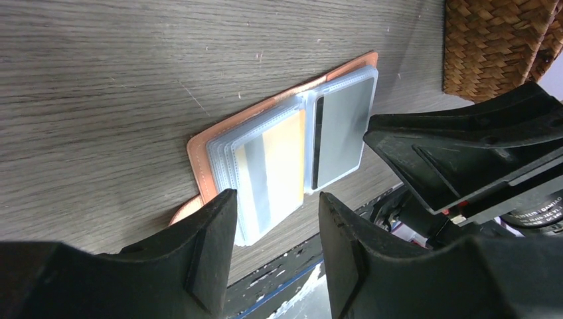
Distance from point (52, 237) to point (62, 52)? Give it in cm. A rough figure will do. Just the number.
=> 8
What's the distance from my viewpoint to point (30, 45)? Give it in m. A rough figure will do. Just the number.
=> 0.09
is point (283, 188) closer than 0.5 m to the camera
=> yep
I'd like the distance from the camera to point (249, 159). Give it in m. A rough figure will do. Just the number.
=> 0.16
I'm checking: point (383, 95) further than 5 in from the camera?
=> yep
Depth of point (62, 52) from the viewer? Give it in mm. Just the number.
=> 95
